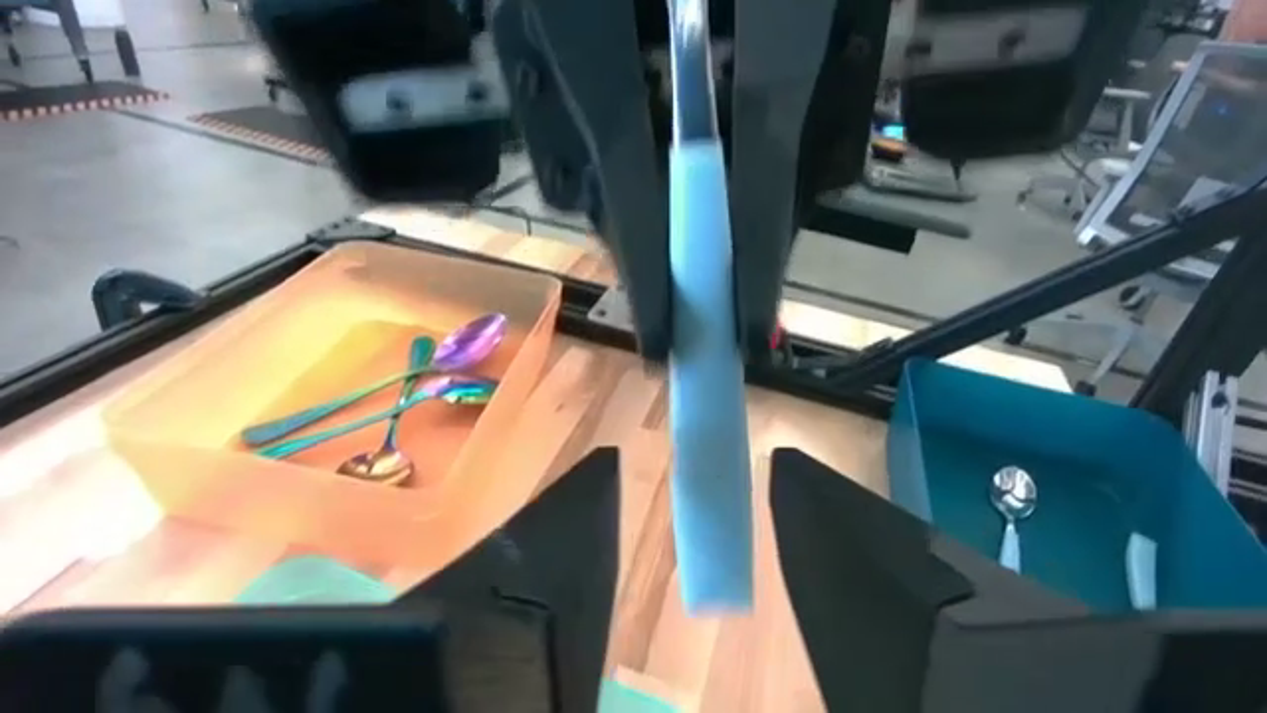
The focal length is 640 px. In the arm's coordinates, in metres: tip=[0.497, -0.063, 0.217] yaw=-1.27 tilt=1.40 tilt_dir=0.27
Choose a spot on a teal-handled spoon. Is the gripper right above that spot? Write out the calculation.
Teal-handled spoon: at (703, 399)
Spot straight below the gripper: (698, 475)
Error right in the picture ≈ -0.002 m
Error up in the picture ≈ 0.001 m
Picture right, in the arm's axes = (cos(yaw), sin(yaw)) = (cos(-1.27), sin(-1.27)) = (0.296, -0.955)
Picture up, in the arm's axes = (-sin(yaw), cos(yaw)) = (0.955, 0.296)
Move = error right × picture right + error up × picture up = -0.002 × (0.296, -0.955) + 0.001 × (0.955, 0.296) = (0.000, 0.002) m
Target = tip + move = (0.497, -0.063) + (0.000, 0.002) = (0.497, -0.061) m
Distance to move = √(0.000² + 0.002²) = 0.002 m
Lined up (within 0.02 m)? 0.002 < 0.02, so yes
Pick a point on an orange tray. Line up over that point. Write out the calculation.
Orange tray: at (220, 405)
Spot straight below the gripper: (698, 475)
Error right in the picture ≈ -0.248 m
Error up in the picture ≈ 0.248 m
Picture right, in the arm's axes = (cos(yaw), sin(yaw)) = (cos(-1.27), sin(-1.27)) = (0.296, -0.955)
Picture up, in the arm's axes = (-sin(yaw), cos(yaw)) = (0.955, 0.296)
Move = error right × picture right + error up × picture up = -0.248 × (0.296, -0.955) + 0.248 × (0.955, 0.296) = (0.163, 0.310) m
Target = tip + move = (0.497, -0.063) + (0.163, 0.310) = (0.660, 0.247) m
Distance to move = √(0.163² + 0.310²) = 0.350 m
Already lined up (within 0.02 m)? 0.350 ≥ 0.02, so no
